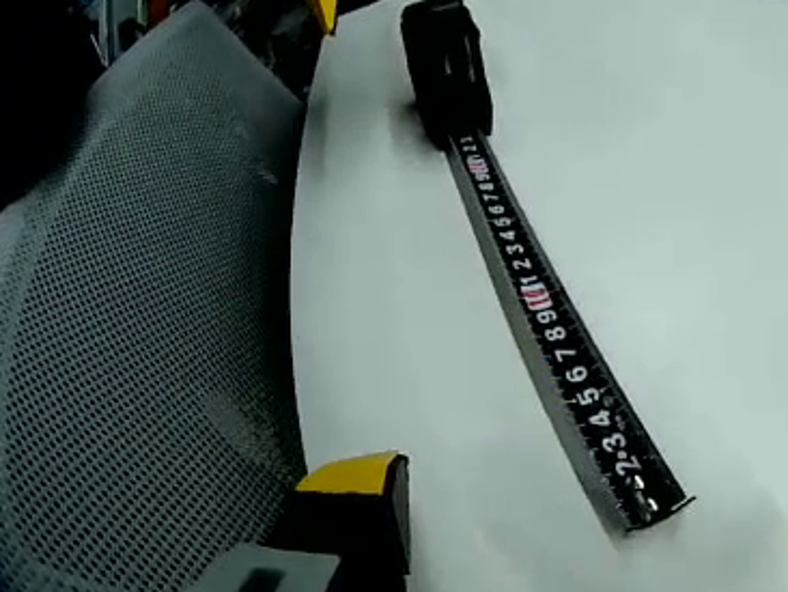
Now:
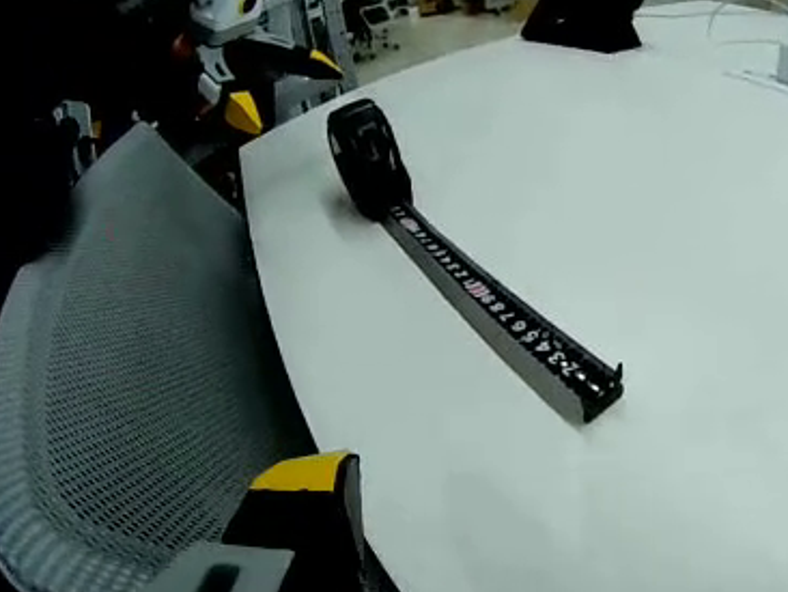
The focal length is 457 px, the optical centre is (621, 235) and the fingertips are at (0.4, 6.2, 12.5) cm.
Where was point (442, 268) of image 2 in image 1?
[494, 237]
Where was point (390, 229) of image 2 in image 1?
[453, 165]
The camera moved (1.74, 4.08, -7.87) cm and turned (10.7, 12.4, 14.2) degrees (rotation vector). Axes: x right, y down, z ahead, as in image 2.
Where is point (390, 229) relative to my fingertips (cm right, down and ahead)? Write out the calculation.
Same point in image 1: (453, 165)
Lens distortion: large, but it mostly cancels out here
Without the rotation = (453, 165) rotated by (-10.7, -12.4, -14.2) degrees = (327, 309)
Disparity in y = 309 - 229 = 80 px
Pixels from centre = 309 - 235 = 74 px
Depth = (focal length * move down - pixels from centre * move ahead) / disparity = (457 * 4.08 - 74 * (-7.87)) / 80 = (1864.56 - (-582.38)) / 80 = 2446.94 / 80 = 30.6 cm
Right of the camera ~ -17.0 cm
Down from the camera ~ -0.5 cm
Offset = (right, down, depth) - fingertips = (-17.0, -0.5, 30.6) - (0.4, 6.2, 12.5) = (-17.4, -6.7, 18.1) cm
If I closed now, would that point be between the fingertips? no
